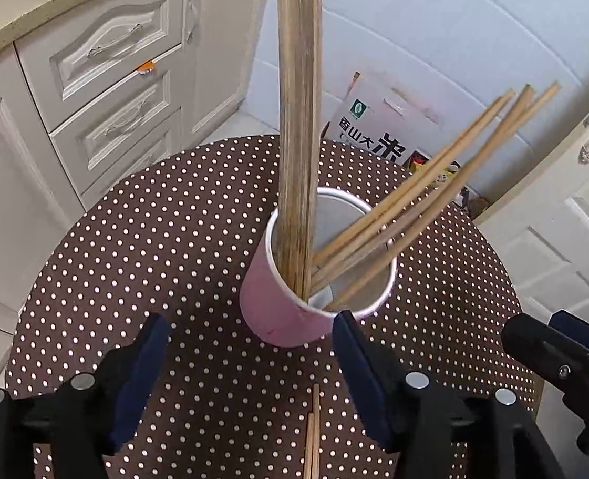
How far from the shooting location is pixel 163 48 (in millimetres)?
597

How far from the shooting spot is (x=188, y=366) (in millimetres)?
221

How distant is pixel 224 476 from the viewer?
19.0cm

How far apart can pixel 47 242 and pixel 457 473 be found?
0.857m

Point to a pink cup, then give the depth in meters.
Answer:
(285, 315), 0.180 meters

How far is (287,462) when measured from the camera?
0.207 metres

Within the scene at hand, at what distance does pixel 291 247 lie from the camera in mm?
192

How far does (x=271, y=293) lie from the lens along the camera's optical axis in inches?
6.71

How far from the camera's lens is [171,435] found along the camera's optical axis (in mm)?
193

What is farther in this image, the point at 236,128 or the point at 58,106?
the point at 236,128

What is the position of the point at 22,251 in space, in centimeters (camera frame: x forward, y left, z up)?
(52.0, 58.4, -2.9)

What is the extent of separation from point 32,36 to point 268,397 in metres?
0.554

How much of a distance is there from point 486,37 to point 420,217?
0.832 metres

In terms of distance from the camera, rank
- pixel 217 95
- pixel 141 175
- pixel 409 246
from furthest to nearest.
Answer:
pixel 217 95 > pixel 409 246 > pixel 141 175

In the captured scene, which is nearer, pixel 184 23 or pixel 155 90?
pixel 184 23

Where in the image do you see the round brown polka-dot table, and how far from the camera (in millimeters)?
(169, 278), 246 millimeters

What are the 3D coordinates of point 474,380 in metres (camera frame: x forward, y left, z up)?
(0.279, -0.193, -0.145)

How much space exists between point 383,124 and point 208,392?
833 mm

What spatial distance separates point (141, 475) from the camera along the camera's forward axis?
17.2 cm
